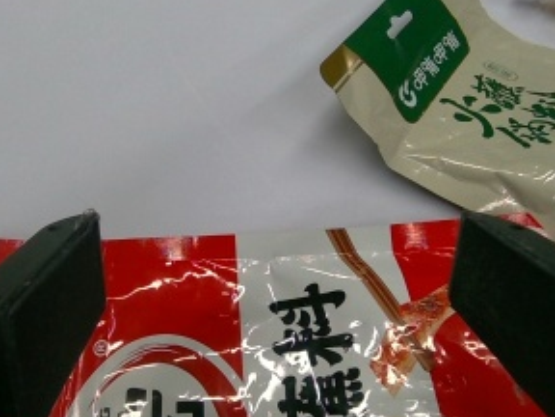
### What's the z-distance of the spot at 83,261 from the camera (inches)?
Estimated at 3.2 inches.

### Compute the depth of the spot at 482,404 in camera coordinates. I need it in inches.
Estimated at 4.9 inches.

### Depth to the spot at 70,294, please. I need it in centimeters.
It's 7.7 centimeters away.

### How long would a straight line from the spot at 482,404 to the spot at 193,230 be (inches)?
Approximately 4.5 inches.

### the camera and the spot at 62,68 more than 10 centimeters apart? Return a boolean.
true

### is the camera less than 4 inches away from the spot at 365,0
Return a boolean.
false

